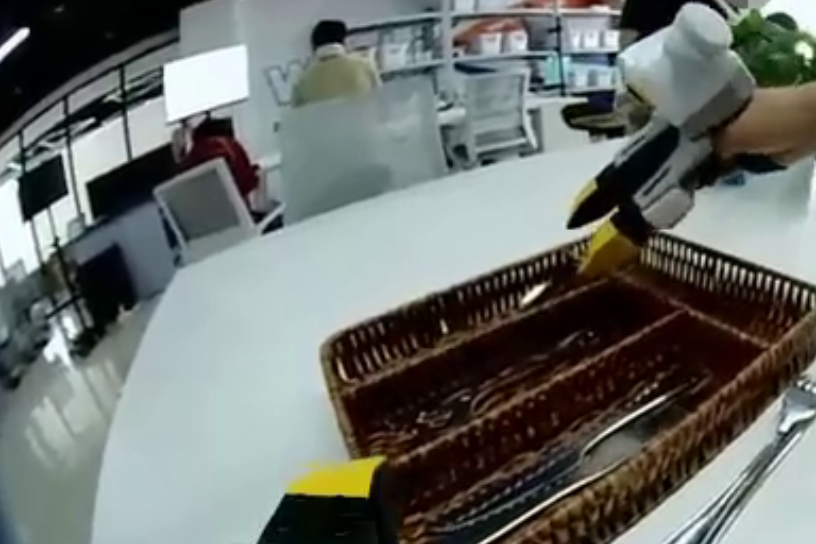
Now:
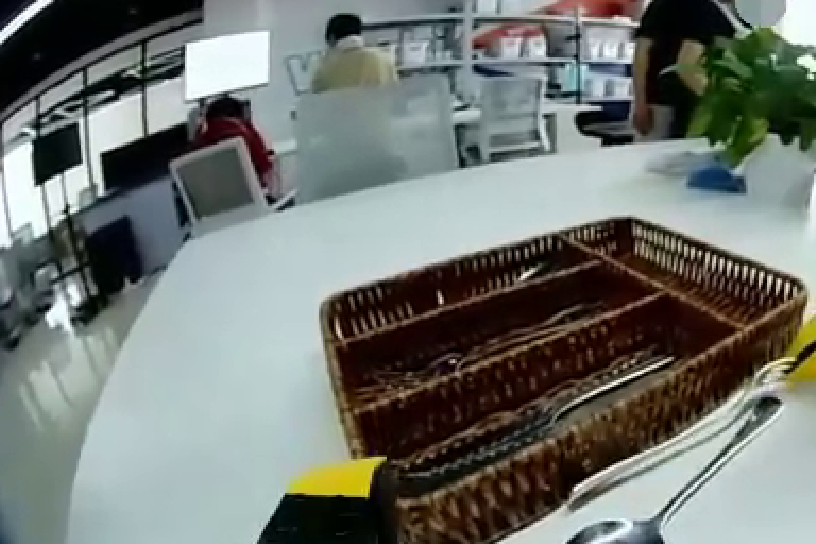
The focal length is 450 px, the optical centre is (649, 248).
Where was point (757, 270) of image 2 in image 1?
[772, 278]
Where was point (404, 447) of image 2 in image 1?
[429, 499]
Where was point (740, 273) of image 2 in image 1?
[754, 280]
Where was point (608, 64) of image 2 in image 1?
[590, 54]
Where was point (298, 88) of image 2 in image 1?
[280, 99]
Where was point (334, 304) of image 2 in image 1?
[335, 345]
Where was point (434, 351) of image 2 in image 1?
[446, 389]
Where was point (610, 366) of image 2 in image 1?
[632, 392]
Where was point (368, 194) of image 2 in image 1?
[358, 208]
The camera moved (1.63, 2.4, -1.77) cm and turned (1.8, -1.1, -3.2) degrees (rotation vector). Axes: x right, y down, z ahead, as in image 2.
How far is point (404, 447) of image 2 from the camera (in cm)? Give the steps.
Same point in image 1: (429, 499)
Lens distortion: too large to triangulate
Depth by eye ≈ 22.4 cm
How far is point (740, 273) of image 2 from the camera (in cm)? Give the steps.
Same point in image 1: (754, 280)
Lens distortion: small
With the camera's turn undone = (754, 280) rotated by (-1.8, 1.1, 3.2) degrees = (761, 301)
Disparity in y = 301 - 273 = 28 px
Pixels from centre = 301 - 248 = 53 px
Depth = (focal length · move down - pixels from centre · move ahead) / disparity = (450 · 2.4 - 53 · (-1.77)) / 28 = (1080 - (-93.81)) / 28 = 1173.81 / 28 = 41.9 cm
